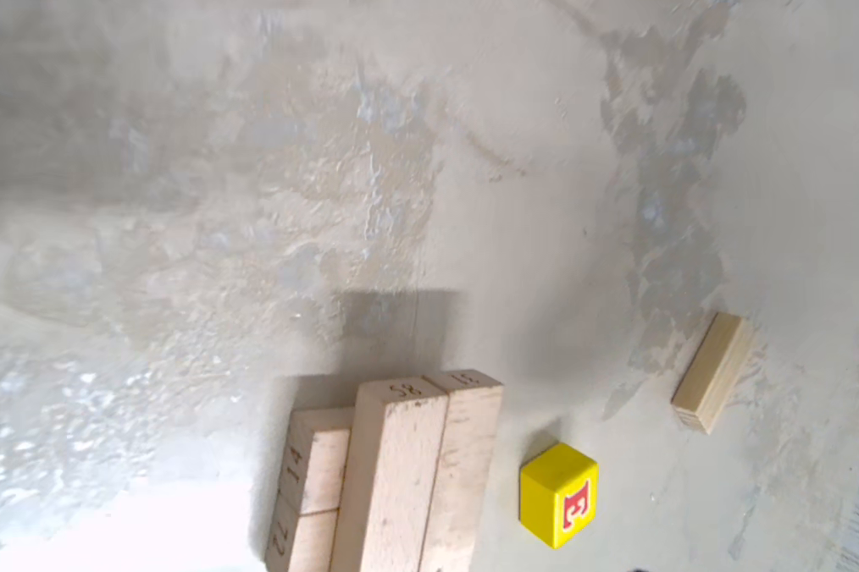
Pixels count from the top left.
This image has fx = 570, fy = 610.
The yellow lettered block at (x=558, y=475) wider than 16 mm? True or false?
True.
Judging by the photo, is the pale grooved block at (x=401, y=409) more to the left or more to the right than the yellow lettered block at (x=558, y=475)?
Left.
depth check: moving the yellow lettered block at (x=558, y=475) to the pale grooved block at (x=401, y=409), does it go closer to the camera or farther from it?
Closer.
